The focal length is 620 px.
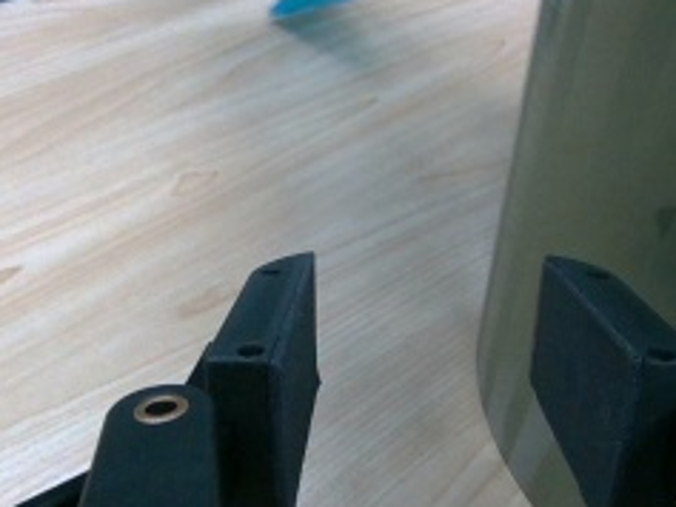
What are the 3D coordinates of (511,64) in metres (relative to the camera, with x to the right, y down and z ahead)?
(0.094, -0.102, 0.335)

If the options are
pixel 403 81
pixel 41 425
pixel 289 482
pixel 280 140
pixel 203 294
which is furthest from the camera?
pixel 403 81

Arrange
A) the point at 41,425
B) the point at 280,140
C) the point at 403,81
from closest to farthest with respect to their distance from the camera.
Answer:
the point at 41,425, the point at 280,140, the point at 403,81

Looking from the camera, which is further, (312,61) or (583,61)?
(312,61)

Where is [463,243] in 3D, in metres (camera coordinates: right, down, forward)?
(0.050, -0.004, 0.242)

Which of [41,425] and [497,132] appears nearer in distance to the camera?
[41,425]

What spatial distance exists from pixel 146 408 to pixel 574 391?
0.060 m

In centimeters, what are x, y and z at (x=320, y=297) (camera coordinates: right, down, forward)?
(-0.6, 1.6, 22.2)

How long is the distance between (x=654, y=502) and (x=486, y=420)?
116 mm

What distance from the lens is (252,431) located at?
0.254 ft

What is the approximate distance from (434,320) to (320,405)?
52 mm

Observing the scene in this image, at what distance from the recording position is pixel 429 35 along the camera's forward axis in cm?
35.3

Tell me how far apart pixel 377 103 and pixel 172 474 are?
26.5 cm

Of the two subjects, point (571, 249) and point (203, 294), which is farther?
point (203, 294)

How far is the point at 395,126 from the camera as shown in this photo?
29.3 cm

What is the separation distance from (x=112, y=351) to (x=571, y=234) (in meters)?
0.154

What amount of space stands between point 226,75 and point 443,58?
11.5 centimetres

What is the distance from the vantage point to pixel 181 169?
0.877ft

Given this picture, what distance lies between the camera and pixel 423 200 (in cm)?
25.9

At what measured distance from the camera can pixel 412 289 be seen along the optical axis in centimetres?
22.6

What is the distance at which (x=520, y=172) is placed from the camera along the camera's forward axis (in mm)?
135

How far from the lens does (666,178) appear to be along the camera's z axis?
10.1 centimetres

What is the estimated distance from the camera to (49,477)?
0.578 ft
